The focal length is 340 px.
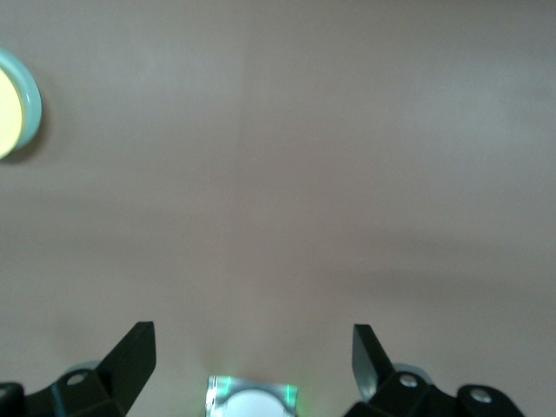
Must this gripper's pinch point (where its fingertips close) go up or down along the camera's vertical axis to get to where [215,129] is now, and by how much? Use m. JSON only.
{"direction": "up", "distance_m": 0.205}

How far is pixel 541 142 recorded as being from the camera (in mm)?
588

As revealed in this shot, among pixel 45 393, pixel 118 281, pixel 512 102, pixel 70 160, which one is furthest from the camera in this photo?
pixel 118 281

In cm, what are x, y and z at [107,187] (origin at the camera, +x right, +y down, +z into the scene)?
(-32.9, -4.3, 63.6)

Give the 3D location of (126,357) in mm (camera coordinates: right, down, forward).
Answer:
(-56, 54, 121)

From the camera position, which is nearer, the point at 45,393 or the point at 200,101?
the point at 45,393

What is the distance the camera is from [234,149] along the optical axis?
2.005ft

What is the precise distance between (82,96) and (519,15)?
76.2 cm

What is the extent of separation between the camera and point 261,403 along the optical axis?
0.69 meters

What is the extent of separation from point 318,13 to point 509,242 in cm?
54.2

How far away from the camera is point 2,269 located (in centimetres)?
68.1

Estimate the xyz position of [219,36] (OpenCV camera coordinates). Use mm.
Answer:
(-104, -296, 572)

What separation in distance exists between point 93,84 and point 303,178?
1.357ft

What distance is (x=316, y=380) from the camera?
0.71 metres

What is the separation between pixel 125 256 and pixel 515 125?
76.4 cm

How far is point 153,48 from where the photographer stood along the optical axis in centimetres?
58.1

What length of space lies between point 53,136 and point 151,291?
0.35m

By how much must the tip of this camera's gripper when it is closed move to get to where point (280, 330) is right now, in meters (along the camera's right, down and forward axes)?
(0.011, 0.187, 0.522)

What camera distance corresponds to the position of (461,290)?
65.2 centimetres

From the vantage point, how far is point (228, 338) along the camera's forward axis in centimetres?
69.4

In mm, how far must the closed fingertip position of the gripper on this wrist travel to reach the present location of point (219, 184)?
486

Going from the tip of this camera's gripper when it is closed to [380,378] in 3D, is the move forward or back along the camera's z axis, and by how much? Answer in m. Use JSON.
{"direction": "back", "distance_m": 0.051}

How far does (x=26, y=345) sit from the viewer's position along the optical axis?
71.7 centimetres

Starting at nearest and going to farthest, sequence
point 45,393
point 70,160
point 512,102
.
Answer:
point 45,393 → point 512,102 → point 70,160

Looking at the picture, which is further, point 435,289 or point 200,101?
point 435,289

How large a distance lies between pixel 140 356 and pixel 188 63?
558mm
